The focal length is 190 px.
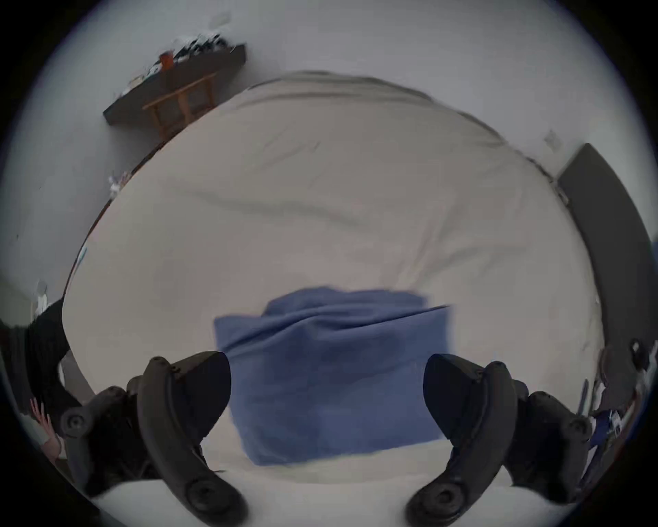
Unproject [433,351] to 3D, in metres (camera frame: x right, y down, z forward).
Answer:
(0.137, 0.115, 0.218)

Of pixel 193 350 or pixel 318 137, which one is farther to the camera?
pixel 318 137

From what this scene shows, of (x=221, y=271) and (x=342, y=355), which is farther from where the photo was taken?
(x=221, y=271)

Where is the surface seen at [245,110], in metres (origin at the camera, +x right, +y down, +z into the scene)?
(-0.278, -0.508, 0.475)

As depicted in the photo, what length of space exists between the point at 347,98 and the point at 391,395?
87.3 centimetres

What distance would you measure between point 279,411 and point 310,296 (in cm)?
14.4

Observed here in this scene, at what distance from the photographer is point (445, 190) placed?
0.360 m

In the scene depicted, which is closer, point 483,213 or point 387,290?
point 387,290

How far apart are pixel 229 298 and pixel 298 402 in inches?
5.97

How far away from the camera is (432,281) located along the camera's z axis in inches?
10.24

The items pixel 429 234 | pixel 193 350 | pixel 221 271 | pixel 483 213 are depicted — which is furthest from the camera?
pixel 483 213

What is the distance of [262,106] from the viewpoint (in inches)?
19.23

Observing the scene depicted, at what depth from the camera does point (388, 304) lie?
239 mm

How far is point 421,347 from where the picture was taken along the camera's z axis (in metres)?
0.220

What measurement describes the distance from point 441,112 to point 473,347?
3.544 feet

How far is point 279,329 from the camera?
212 millimetres

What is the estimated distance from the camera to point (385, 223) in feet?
0.973

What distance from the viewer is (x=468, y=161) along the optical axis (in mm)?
455

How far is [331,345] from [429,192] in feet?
1.117

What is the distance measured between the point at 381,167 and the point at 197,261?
378 millimetres

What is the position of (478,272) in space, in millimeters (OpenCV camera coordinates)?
(262, 14, 277)

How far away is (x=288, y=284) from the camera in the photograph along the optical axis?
0.241 m

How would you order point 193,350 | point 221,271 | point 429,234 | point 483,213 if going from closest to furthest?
point 193,350 → point 221,271 → point 429,234 → point 483,213
